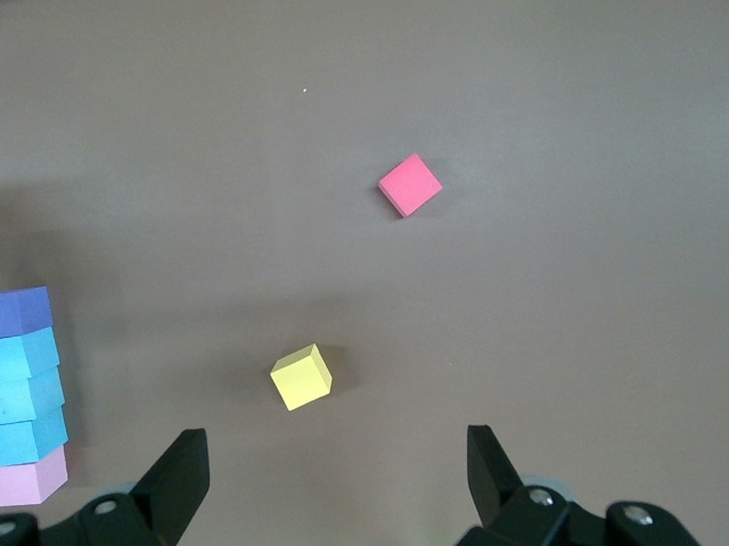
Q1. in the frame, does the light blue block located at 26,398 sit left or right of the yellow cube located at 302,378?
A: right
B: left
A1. B: left

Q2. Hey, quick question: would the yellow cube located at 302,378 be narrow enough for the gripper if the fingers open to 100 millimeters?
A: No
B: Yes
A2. B: Yes

